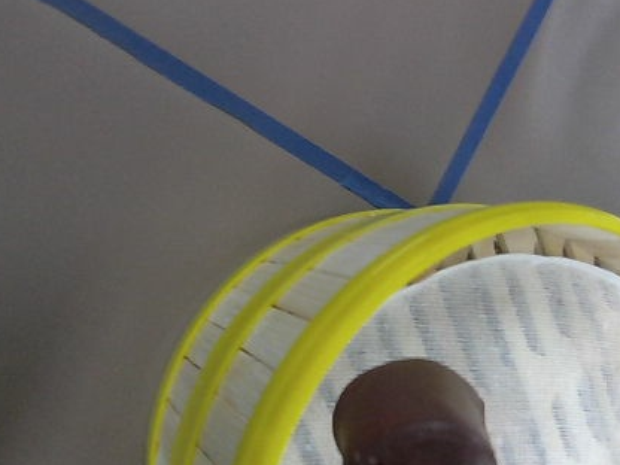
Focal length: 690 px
Say the depth of the dark reddish-brown bun at (412, 453). 13.0 centimeters
which one closer to camera, point (565, 105) or point (72, 115)? point (72, 115)
From the camera's point of view, is point (520, 264) or point (431, 254) farther away? point (520, 264)
Along the viewing direction, how far away is point (11, 8)? 27.4 centimeters
What's the depth of point (79, 349) in this frame? 28.4 centimeters
